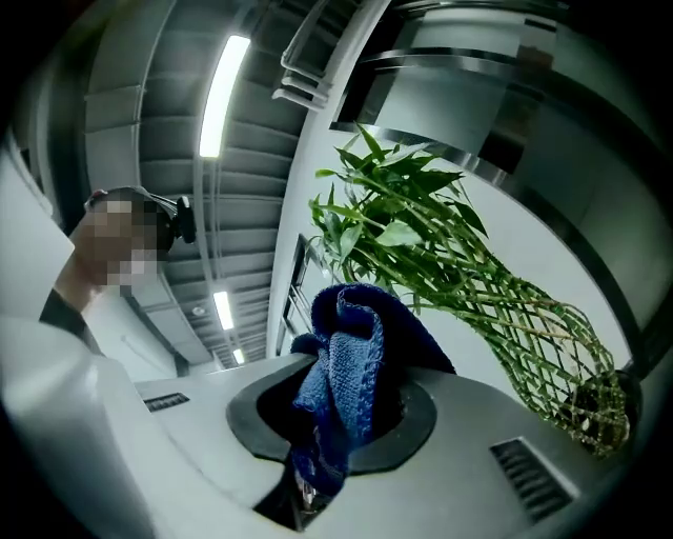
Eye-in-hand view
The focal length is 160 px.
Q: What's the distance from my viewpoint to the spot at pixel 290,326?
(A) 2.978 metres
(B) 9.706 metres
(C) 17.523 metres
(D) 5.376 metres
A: (A) 2.978 metres
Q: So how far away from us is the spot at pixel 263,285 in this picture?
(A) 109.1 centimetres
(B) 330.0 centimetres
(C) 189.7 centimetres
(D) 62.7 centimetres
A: (B) 330.0 centimetres
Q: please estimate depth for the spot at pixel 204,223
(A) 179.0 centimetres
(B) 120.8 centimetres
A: (A) 179.0 centimetres
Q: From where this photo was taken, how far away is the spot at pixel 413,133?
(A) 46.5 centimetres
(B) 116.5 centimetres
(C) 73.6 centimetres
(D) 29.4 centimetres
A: (C) 73.6 centimetres
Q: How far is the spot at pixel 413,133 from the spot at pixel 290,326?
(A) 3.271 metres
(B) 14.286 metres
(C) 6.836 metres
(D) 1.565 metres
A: (A) 3.271 metres
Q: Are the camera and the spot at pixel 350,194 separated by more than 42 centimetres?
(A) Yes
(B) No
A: (A) Yes
